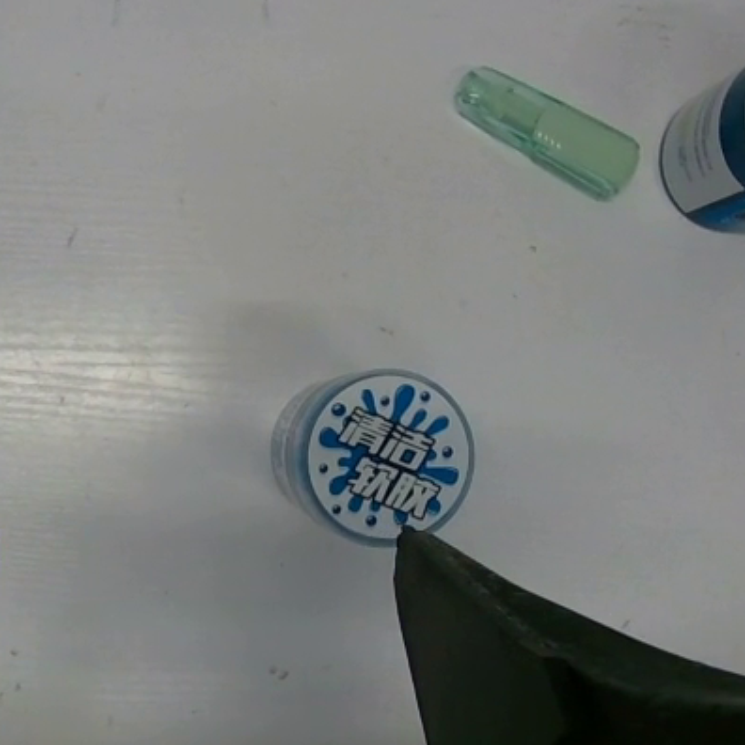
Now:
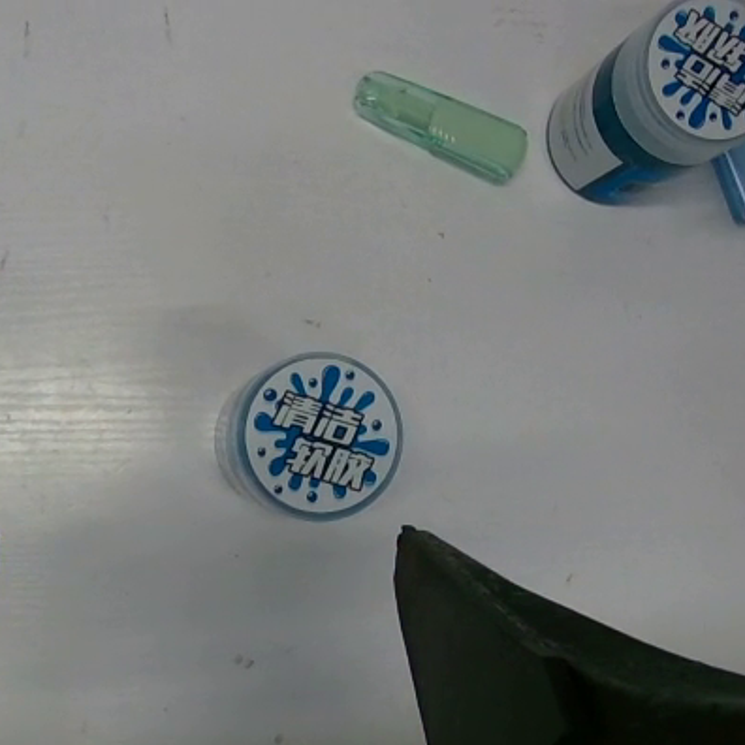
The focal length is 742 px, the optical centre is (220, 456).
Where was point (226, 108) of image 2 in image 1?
[319, 94]
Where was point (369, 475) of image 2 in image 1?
[434, 503]
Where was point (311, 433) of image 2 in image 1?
[377, 454]
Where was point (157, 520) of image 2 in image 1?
[203, 519]
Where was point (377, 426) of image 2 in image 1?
[447, 453]
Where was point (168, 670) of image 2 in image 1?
[200, 673]
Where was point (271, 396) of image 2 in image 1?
[340, 411]
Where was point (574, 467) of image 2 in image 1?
[646, 508]
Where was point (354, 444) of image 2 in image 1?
[421, 470]
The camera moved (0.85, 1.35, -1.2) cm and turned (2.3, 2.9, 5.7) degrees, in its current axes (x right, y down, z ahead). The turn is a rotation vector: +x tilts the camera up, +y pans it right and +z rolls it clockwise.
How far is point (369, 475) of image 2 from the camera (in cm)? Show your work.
In image 1: (434, 503)
Lens distortion: small
With the camera's turn undone = (434, 503) rotated by (-2.3, -2.9, -5.7) degrees = (399, 513)
Parallax in y = 513 - 475 = 38 px
Pixels from centre = 513 - 456 = 57 px
Depth = (focal length · move down - pixels from centre · move ahead) / parallax = (742 · 1.35 - 57 · (-1.2)) / 38 = (1001.7 - (-68.4)) / 38 = 1070.1 / 38 = 28.2 cm
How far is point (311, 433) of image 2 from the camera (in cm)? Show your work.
In image 1: (377, 454)
Lens distortion: small
With the camera's turn undone = (377, 454) rotated by (-2.3, -2.9, -5.7) degrees = (339, 470)
Parallax in y = 470 - 433 = 37 px
Pixels from centre = 470 - 456 = 14 px
Depth = (focal length · move down - pixels from centre · move ahead) / parallax = (742 · 1.35 - 14 · (-1.2)) / 37 = (1001.7 - (-16.8)) / 37 = 1018.5 / 37 = 27.5 cm
